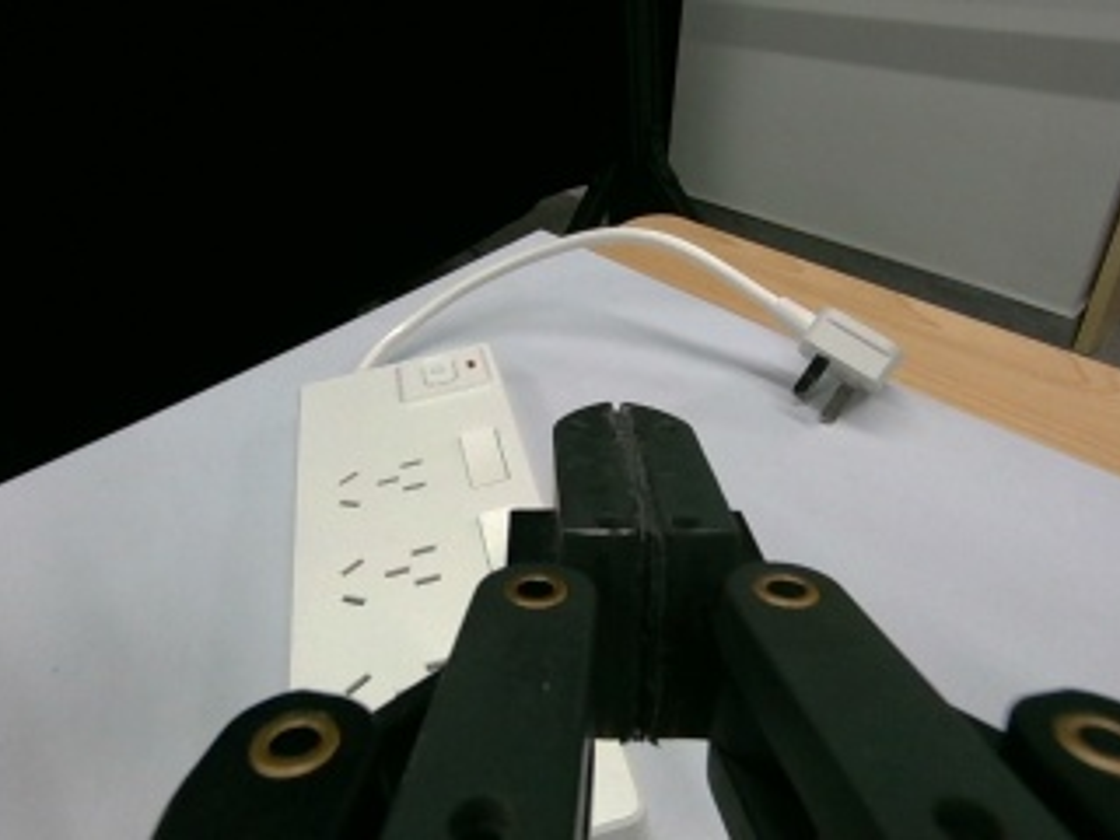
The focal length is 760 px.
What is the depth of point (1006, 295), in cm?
127.3
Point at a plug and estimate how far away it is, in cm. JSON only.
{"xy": [855, 355], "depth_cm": 28.8}
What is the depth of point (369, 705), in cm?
20.5
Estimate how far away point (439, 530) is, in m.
0.252
